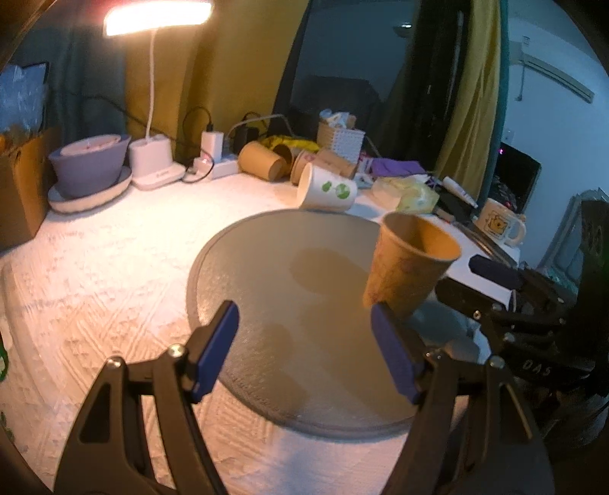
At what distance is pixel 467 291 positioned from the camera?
12.1 centimetres

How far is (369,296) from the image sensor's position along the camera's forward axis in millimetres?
199

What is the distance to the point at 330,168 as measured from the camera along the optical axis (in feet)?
1.334

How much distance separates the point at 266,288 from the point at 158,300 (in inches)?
3.91

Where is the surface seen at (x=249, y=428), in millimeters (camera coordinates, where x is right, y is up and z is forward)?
(-32, -111, 107)

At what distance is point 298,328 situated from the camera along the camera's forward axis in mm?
179

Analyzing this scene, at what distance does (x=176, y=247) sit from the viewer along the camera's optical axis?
9.05 inches

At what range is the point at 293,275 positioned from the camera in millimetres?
230

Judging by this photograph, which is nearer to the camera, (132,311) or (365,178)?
(132,311)

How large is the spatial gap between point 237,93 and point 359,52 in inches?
21.70

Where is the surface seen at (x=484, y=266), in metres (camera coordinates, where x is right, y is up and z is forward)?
(0.168, -0.019, 0.168)

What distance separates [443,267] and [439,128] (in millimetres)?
1129

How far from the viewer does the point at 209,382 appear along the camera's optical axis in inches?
2.86

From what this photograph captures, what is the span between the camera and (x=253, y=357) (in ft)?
0.491

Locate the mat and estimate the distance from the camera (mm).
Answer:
(274, 274), 226 mm

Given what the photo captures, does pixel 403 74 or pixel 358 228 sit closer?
pixel 358 228

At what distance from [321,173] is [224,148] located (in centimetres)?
24.1

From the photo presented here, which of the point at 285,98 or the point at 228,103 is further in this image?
the point at 285,98
